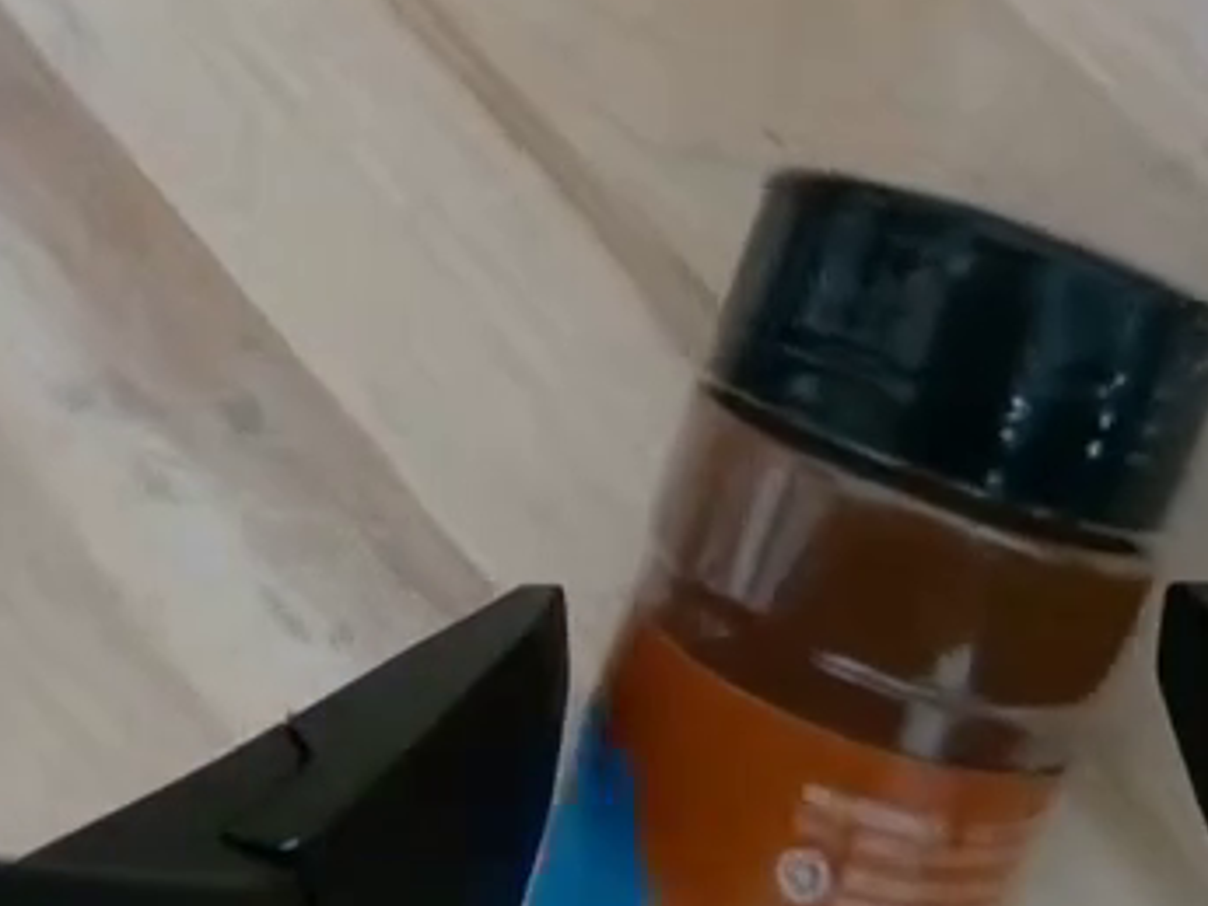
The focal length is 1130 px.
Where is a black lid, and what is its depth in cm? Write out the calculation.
Location: (961, 355)
Endpoints: (736, 272), (1192, 442)
Size in the image = √((1192 − 736)² + (442 − 272)²) = 487 px
Physical size ≈ 3.9 cm
Depth = focal length × physical size ÷ size in the image = 1130 × 3.9 ÷ 487 = 9.0 cm
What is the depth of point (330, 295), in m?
0.145
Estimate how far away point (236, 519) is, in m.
0.151
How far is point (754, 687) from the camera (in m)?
0.086
